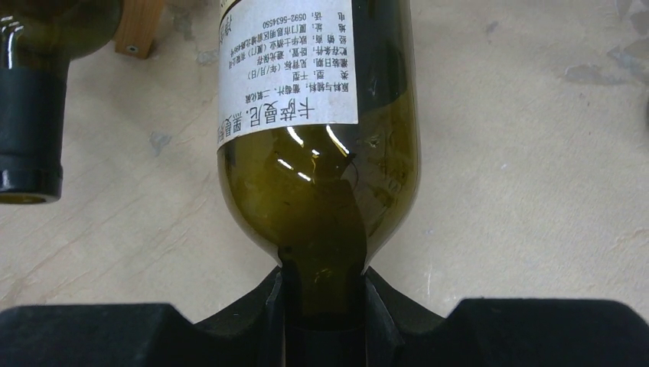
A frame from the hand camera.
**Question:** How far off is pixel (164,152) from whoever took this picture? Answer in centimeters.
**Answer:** 22.7 cm

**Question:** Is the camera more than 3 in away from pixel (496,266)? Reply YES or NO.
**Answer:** YES

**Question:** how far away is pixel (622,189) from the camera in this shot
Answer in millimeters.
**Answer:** 183 mm

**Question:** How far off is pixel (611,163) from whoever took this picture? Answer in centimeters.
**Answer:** 18.6 cm

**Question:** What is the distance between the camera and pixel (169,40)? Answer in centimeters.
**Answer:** 24.4 cm

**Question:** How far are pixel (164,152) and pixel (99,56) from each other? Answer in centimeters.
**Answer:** 10.1 cm

